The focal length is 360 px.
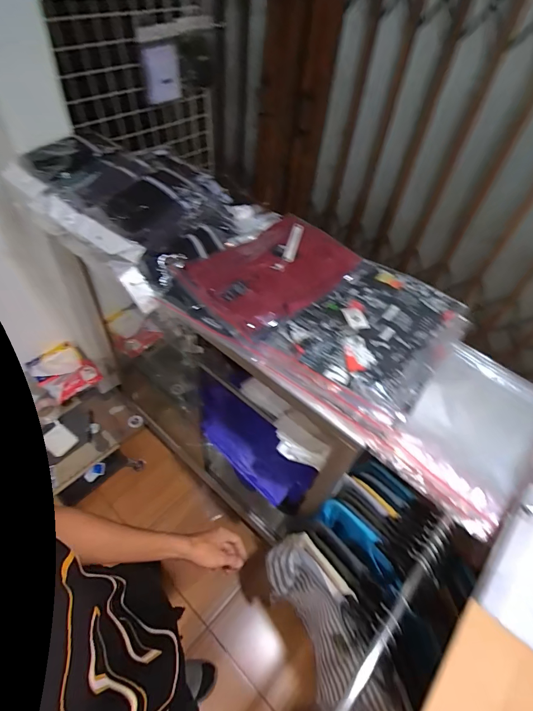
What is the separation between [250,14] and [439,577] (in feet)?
6.665

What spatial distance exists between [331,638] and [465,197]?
1.646 meters

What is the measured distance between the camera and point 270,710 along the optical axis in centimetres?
117.1

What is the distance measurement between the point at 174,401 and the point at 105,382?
1.069 feet

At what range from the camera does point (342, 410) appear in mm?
642

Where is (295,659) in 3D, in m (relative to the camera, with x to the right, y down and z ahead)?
(0.100, 1.036, 1.232)

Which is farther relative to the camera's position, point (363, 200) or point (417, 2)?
point (363, 200)

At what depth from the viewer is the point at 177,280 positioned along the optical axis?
79.0 centimetres

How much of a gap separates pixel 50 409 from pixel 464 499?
1.347m

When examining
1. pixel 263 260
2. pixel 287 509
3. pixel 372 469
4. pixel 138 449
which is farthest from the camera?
pixel 138 449

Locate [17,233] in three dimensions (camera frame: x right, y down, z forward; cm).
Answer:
(-75.6, -36.9, 109.9)

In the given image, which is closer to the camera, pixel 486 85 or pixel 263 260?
pixel 263 260

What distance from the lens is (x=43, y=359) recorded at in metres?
1.392

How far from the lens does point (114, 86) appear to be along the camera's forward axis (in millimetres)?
1101

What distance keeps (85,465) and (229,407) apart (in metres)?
0.609

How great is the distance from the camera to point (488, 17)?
3.931 feet

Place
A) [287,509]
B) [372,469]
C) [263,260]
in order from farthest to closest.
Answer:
1. [287,509]
2. [372,469]
3. [263,260]

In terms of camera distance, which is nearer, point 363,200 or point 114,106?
point 114,106

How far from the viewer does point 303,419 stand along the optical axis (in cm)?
88.7

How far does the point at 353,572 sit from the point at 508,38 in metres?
1.673

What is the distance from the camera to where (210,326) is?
741 mm

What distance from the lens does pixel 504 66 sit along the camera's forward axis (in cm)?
121.2

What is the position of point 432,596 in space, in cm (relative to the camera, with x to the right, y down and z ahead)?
(35.5, 51.5, 77.5)
